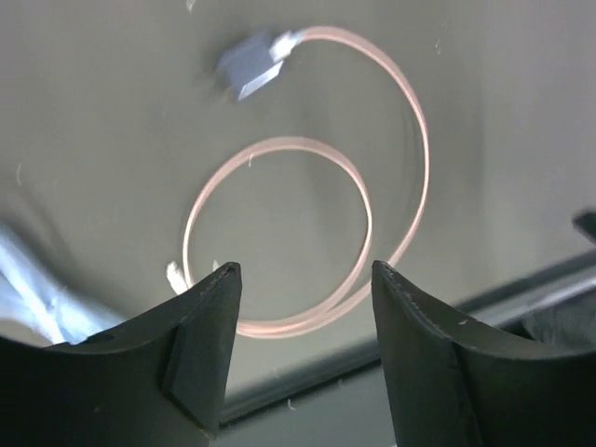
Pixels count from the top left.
Pick the nearer of the point at (460, 315) and the point at (227, 204).
=> The point at (460, 315).
Tell me how far into the scene the small dark grey adapter @ (250, 63) sits, measured from the camera.
=> Roughly 24.7 cm.
The point at (470, 380) is how far from the camera?
=> Roughly 5.5 cm.
Of the point at (376, 386) and the point at (318, 142), which lies nearer to the camera?
=> The point at (318, 142).
Work out how far the point at (563, 187) is from the camera's viewpoint.
=> Roughly 35.6 cm.
Between the point at (470, 380) and the small dark grey adapter @ (250, 63), what's the distance?
=> Roughly 24.1 cm.
How far off is the point at (563, 187) from the point at (318, 142)?
=> Roughly 26.0 cm.
